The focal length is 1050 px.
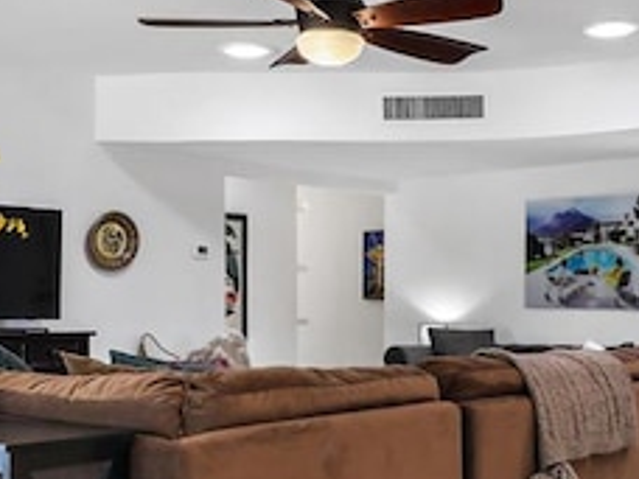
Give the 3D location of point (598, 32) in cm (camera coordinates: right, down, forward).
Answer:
(152, -112, 578)

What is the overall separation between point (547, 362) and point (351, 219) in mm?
7673

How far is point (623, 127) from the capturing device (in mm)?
6482

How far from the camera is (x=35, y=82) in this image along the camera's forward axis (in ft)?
22.4

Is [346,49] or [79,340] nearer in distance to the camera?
[346,49]

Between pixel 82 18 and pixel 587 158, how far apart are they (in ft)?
12.7

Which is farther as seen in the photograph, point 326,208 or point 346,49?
point 326,208

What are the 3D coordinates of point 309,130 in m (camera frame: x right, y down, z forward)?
(-0.06, -0.71, 6.98)

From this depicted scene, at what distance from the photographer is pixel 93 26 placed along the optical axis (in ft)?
19.1

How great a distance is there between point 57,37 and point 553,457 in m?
4.01

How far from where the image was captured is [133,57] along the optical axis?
6.54 m

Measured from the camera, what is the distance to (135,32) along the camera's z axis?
594 centimetres

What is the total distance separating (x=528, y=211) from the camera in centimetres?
828

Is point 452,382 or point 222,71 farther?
point 222,71

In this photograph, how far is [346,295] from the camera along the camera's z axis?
11.1 meters

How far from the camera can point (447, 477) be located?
9.57 ft

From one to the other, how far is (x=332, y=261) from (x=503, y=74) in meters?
4.60

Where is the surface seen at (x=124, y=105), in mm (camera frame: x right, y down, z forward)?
(-1276, -874, 7073)

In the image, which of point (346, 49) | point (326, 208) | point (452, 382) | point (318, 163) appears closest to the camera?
point (452, 382)

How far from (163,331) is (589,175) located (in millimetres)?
3369

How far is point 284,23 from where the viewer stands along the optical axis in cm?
428

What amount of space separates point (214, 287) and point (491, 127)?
7.73 feet

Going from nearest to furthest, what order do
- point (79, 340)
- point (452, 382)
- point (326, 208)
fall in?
point (452, 382) < point (79, 340) < point (326, 208)
